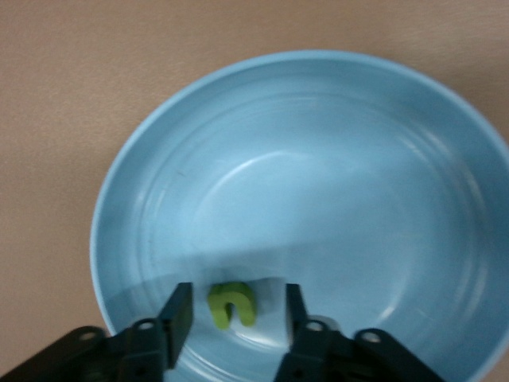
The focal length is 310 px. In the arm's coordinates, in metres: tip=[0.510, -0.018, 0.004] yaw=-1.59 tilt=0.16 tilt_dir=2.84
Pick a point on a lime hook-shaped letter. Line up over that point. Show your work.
Lime hook-shaped letter: pixel (231, 303)
Going straight down, the gripper lands at: (237, 310)
Offset right in the picture ≈ -0.004 m
Offset up in the picture ≈ 0.001 m
Picture right, in the arm's axes = (cos(yaw), sin(yaw)) = (cos(-1.59), sin(-1.59)) = (-0.019, -1.000)
Picture up, in the arm's axes = (-sin(yaw), cos(yaw)) = (1.000, -0.019)
Move = offset right · picture right + offset up · picture up = -0.004 · (-0.019, -1.000) + 0.001 · (1.000, -0.019) = (0.001, 0.004) m
Goal = tip + move = (0.510, -0.018) + (0.001, 0.004) = (0.511, -0.014) m
Length of the move = √(0.001² + 0.004²) = 0.004 m
Already lined up (within 0.02 m)? 0.004 < 0.02, so yes
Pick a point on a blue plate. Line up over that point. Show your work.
Blue plate: pixel (334, 184)
Going straight down, the gripper lands at: (237, 310)
Offset right in the picture ≈ 0.049 m
Offset up in the picture ≈ 0.067 m
Picture right, in the arm's axes = (cos(yaw), sin(yaw)) = (cos(-1.59), sin(-1.59)) = (-0.019, -1.000)
Picture up, in the arm's axes = (-sin(yaw), cos(yaw)) = (1.000, -0.019)
Move = offset right · picture right + offset up · picture up = 0.049 · (-0.019, -1.000) + 0.067 · (1.000, -0.019) = (0.066, -0.050) m
Goal = tip + move = (0.510, -0.018) + (0.066, -0.050) = (0.576, -0.068) m
Length of the move = √(0.066² + (-0.050)²) = 0.083 m
Already lined up (within 0.02 m)? 0.083 ≥ 0.02, so no
